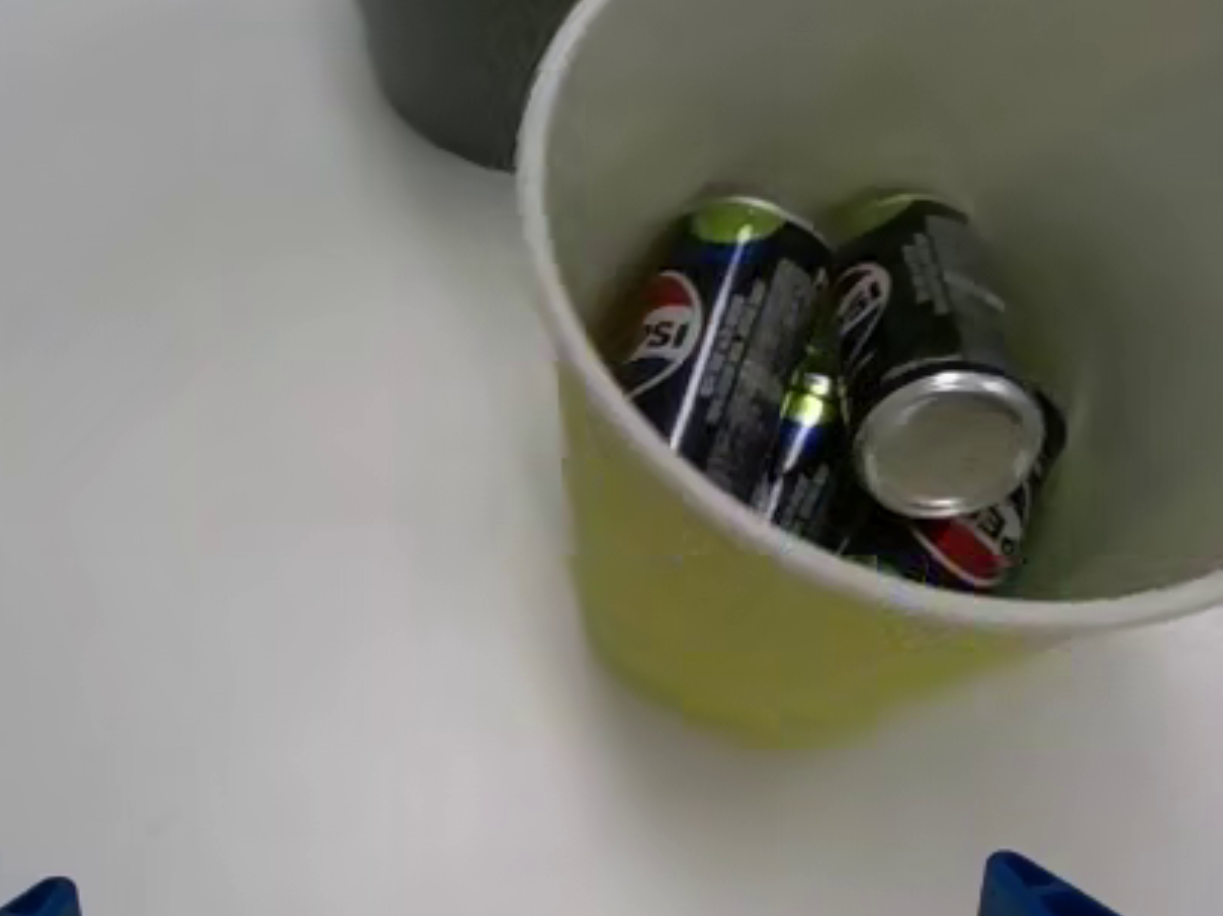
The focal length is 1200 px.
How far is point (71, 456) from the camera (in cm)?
47.2
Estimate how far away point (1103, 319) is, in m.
0.38
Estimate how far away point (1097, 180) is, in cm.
35.9
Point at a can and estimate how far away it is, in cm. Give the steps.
Pixel: (732, 307)
Edges: (635, 300), (792, 365)
Size in pixels = sqrt((792 - 635)**2 + (365 - 300)**2) = 170 px
Actual size ~ 5.5 cm
Distance = focal length * actual size / size in pixels = 1200 * 5.5 / 170 = 38.8 cm
